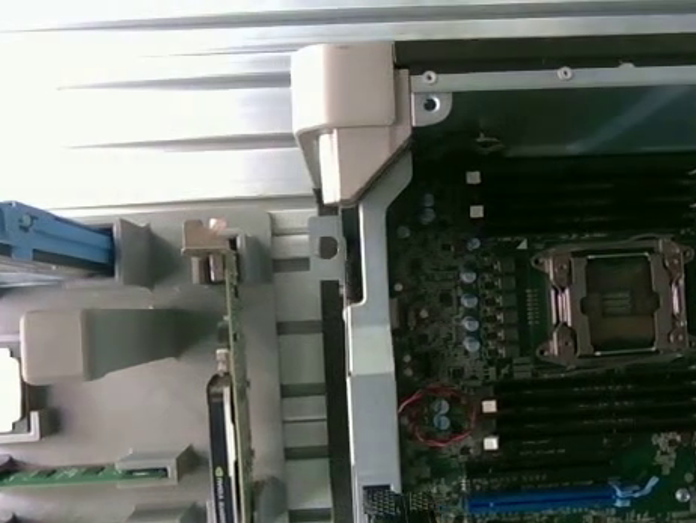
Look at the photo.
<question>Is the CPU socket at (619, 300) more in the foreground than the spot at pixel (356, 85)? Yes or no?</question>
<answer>no</answer>
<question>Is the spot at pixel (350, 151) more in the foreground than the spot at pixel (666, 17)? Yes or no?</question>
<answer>yes</answer>
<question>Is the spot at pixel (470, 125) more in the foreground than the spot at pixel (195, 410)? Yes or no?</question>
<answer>yes</answer>
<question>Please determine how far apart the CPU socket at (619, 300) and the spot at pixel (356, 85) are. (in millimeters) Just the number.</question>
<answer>232</answer>
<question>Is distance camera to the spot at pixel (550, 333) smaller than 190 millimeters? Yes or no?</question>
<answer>no</answer>
